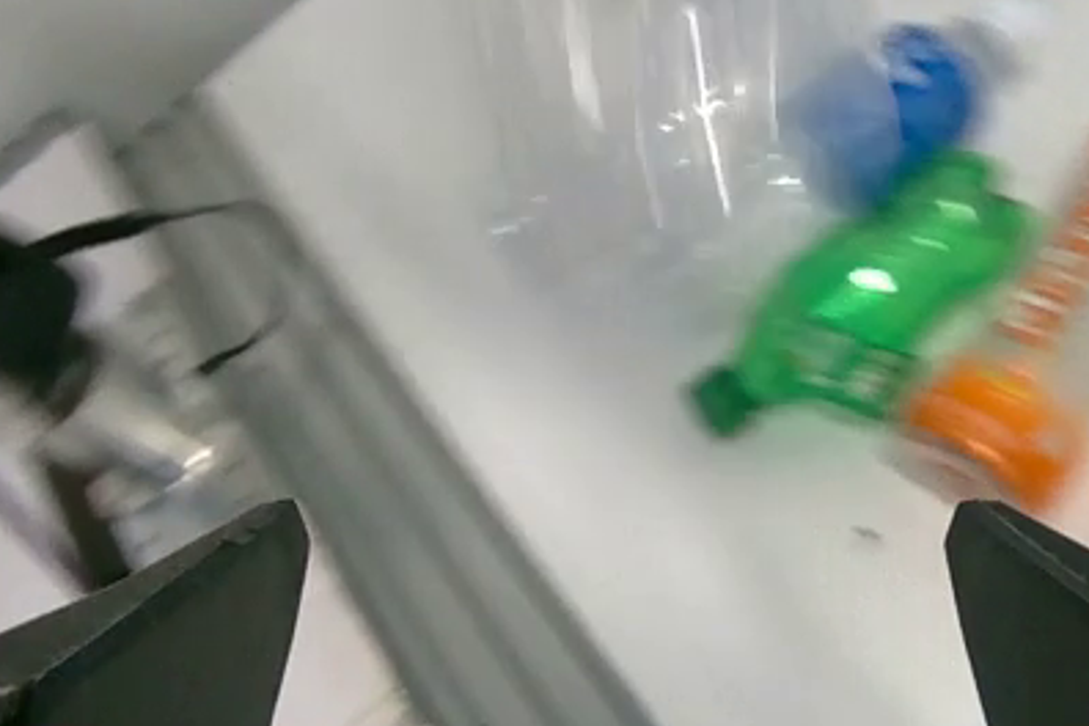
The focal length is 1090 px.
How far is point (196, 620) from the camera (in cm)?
11.5
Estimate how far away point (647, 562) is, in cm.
47.4
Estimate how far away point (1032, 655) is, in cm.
11.7
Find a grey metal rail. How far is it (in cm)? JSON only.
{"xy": [460, 628], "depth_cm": 49.5}
